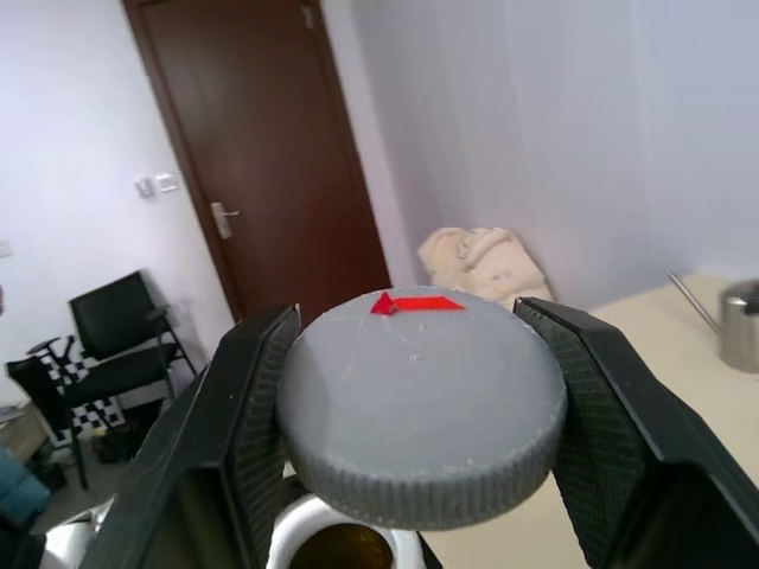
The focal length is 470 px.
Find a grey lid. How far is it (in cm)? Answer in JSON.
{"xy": [422, 417], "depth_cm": 7.1}
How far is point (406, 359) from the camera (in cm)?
8.1
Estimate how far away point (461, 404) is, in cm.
7.3
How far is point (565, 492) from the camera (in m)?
0.080
